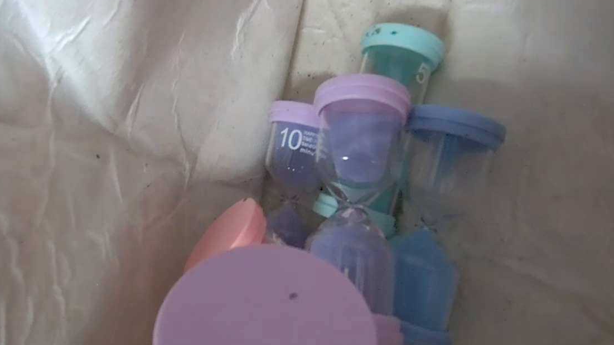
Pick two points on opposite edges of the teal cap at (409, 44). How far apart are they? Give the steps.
Physical size ≈ 4.0 cm
Opposite edges: (363, 33), (443, 52)
Size in the image = √((443 − 363)² + (52 − 33)²) = 82 px
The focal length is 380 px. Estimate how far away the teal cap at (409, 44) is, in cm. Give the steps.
Distance from the camera = focal length × physical size / size in the image = 380 × 4.0 / 82 = 18.5 cm
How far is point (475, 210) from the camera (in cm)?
17.8
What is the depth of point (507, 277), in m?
0.166
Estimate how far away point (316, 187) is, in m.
0.210
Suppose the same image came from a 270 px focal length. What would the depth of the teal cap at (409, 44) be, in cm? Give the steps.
Distance from the camera = focal length × physical size / size in the image = 270 × 4.0 / 82 = 13.2 cm
